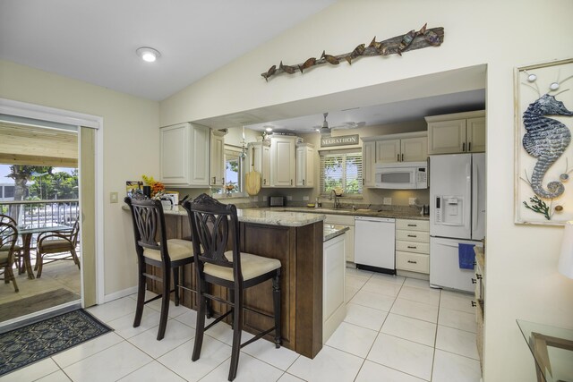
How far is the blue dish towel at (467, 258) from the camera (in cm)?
314.1
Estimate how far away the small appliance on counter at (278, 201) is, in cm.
567.2
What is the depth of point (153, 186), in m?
3.197
